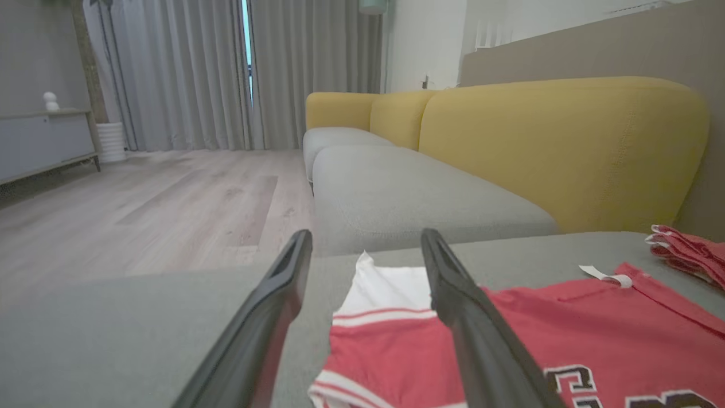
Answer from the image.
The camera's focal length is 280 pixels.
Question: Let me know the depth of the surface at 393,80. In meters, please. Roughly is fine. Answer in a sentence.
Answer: It's about 3.0 m away.

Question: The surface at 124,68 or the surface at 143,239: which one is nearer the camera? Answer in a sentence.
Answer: That's the surface at 143,239.

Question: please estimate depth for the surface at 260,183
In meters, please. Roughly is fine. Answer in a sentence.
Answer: I'd estimate 2.1 m.

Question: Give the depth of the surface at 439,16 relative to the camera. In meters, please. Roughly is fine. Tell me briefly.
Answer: Depth: 2.0 m.

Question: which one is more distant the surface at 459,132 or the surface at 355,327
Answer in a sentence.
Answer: That's the surface at 459,132.

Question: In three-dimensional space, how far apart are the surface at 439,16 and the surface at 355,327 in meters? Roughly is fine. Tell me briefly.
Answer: About 2.3 m.

